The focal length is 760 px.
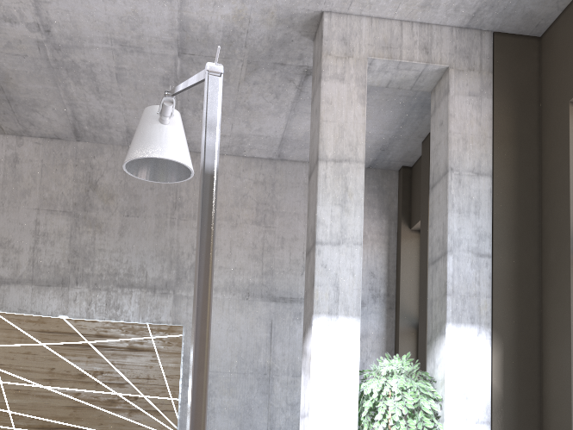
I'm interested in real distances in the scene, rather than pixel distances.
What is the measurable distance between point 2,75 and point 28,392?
3.55 meters

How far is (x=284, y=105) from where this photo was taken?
28.8 ft

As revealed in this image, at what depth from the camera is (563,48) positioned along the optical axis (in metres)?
6.78

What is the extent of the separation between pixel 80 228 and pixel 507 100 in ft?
17.6

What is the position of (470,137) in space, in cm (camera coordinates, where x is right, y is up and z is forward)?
(161, 66, 688)

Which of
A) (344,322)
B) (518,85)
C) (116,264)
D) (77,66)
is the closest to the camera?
(344,322)

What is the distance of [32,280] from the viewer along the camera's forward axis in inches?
367

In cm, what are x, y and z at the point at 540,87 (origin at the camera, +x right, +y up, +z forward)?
(228, 112, 712)

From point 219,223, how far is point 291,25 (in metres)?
3.29

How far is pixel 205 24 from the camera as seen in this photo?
24.0ft

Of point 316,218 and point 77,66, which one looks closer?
point 316,218

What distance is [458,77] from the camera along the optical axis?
704cm

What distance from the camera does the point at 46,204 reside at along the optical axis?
9.64m

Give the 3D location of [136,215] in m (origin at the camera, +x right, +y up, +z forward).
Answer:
(-1.90, -0.01, 9.76)

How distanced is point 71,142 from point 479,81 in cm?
530

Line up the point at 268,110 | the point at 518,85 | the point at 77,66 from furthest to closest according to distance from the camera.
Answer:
1. the point at 268,110
2. the point at 77,66
3. the point at 518,85

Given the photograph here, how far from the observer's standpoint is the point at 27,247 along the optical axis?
372 inches

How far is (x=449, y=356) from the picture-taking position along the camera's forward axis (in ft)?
20.5

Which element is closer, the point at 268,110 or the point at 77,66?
the point at 77,66

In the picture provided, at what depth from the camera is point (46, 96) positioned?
881cm

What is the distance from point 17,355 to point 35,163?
2.46 meters

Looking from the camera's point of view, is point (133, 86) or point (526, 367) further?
point (133, 86)

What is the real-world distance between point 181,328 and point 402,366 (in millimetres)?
3848
